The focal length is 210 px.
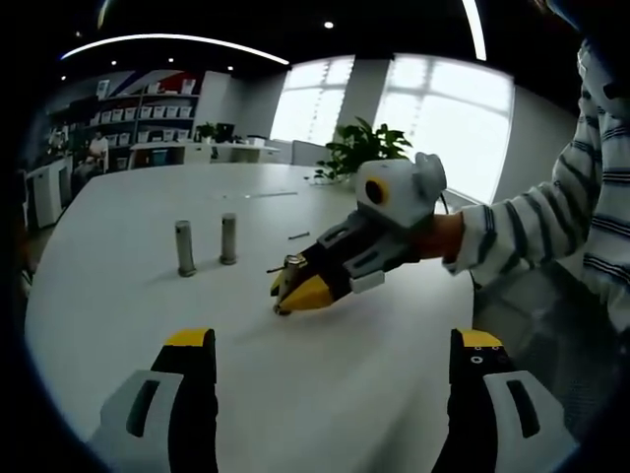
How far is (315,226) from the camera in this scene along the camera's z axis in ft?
1.460

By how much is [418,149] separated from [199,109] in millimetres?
4722

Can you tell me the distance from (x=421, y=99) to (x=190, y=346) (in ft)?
9.711

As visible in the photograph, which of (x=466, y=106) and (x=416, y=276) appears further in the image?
(x=466, y=106)

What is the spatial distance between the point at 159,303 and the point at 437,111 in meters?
2.863

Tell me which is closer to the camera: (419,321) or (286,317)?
(286,317)

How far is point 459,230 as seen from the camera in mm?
216

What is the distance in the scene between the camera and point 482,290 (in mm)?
321

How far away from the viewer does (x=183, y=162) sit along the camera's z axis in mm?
2087

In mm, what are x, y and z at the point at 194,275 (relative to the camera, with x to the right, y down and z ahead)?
(-164, 41, 213)

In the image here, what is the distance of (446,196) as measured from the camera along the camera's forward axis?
2149 millimetres

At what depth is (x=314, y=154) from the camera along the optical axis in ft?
5.844

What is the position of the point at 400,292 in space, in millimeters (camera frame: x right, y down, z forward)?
(106, 75, 292)

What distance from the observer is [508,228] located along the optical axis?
0.191 metres

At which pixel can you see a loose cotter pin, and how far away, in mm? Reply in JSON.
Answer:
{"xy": [297, 236], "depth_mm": 376}

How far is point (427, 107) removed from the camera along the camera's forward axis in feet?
6.563

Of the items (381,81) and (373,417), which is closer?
(373,417)

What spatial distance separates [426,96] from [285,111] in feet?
8.962
